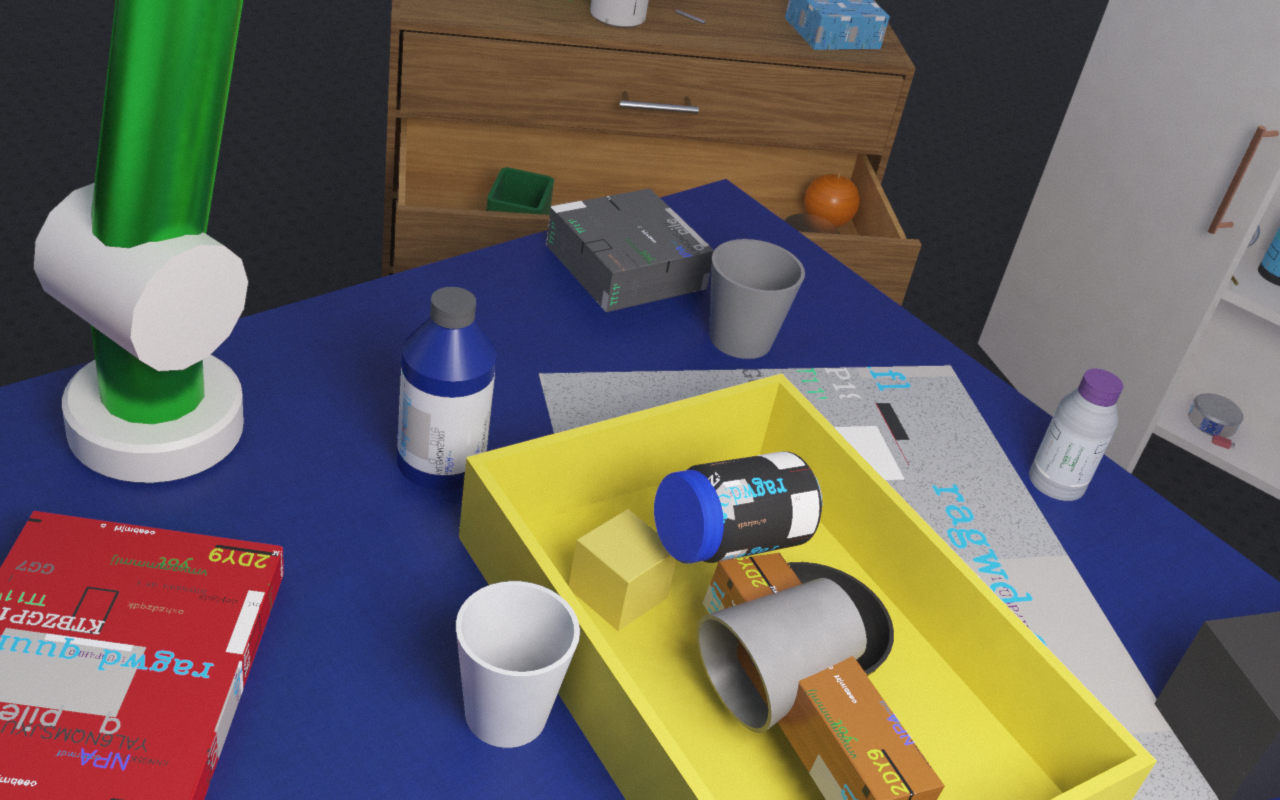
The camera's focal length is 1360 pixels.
est. distance the surface at (538, 130) to the cup at (746, 309) (centimetres): 85
deeper object, the surface at (273, 200) vs the bottle at (445, 393): surface at (273, 200)
distance camera to the cup at (746, 309) (centimetres): 111
the surface at (627, 493) observed depth (centimetres): 100
the surface at (105, 774)–the bottle at (445, 393) distance (centimetres): 32
z offset the surface at (538, 130) from the surface at (105, 774) (centimetres): 115
the surface at (114, 585) vs the surface at (96, 67) farther: surface at (96, 67)
